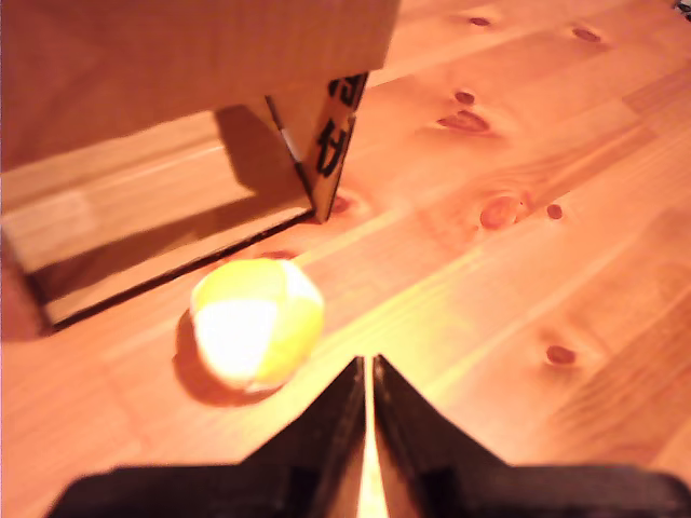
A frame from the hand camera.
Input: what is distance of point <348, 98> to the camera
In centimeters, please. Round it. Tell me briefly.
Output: 21 cm.
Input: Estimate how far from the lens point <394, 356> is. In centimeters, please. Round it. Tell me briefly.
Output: Roughly 25 cm.
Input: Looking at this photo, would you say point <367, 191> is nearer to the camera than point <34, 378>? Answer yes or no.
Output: No
